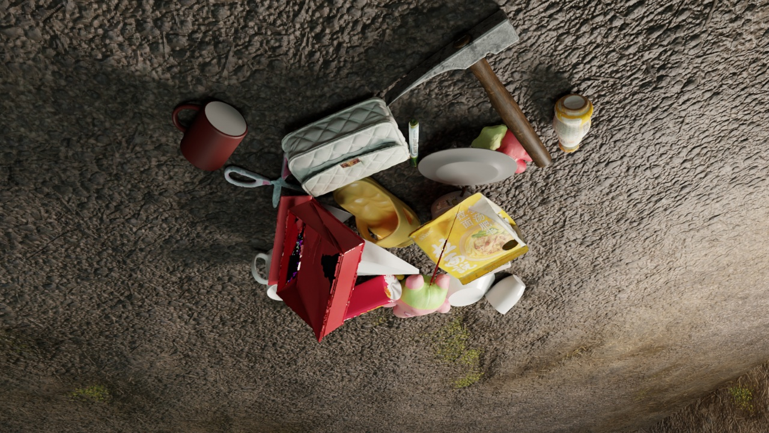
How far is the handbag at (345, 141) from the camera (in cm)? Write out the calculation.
Edges: (289, 170), (398, 125)
Actual size parallel to the image plane ≈ 19.5 cm
Size in pixels = √((398 - 289)² + (170 - 125)²) = 118 px
Focal length ≈ 550 px
Distance = focal length · actual size / size in pixels = 550 · 19.5 / 118 = 90.9 cm
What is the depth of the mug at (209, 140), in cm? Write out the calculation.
Edges: (174, 125), (247, 125)
Actual size parallel to the image plane ≈ 11.1 cm
Size in pixels = 247 - 174 = 73 px
Distance = focal length · actual size / size in pixels = 550 · 11.1 / 73 = 83.6 cm
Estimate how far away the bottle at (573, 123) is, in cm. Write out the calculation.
Edges: (576, 93), (566, 152)
Actual size parallel to the image plane ≈ 10.4 cm
Size in pixels = √((576 - 566)² + (152 - 93)²) = 60 px
Distance = focal length · actual size / size in pixels = 550 · 10.4 / 60 = 95.3 cm
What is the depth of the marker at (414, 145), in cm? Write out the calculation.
Edges: (414, 119), (413, 166)
Actual size parallel to the image plane ≈ 8.1 cm
Size in pixels = √((414 - 413)² + (166 - 119)²) = 47 px
Distance = focal length · actual size / size in pixels = 550 · 8.1 / 47 = 94.8 cm
